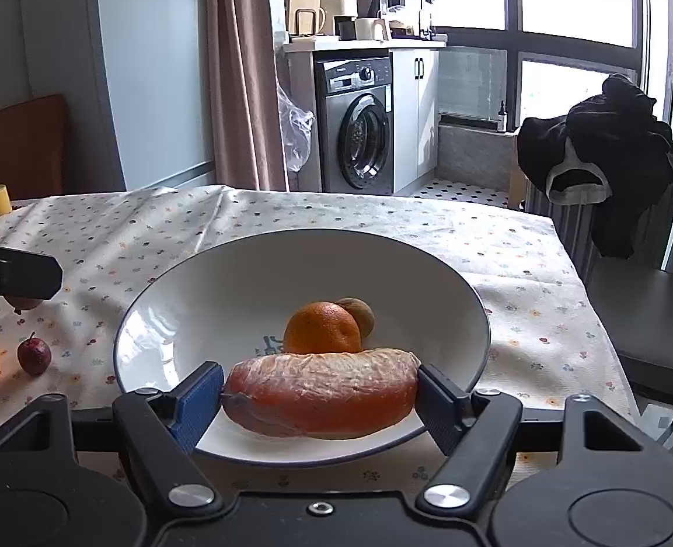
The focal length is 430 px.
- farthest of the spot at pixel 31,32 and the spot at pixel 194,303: spot at pixel 31,32
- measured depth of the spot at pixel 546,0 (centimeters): 194.0
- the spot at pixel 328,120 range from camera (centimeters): 162.5
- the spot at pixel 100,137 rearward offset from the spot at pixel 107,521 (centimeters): 90.4
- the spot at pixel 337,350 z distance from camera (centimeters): 21.4
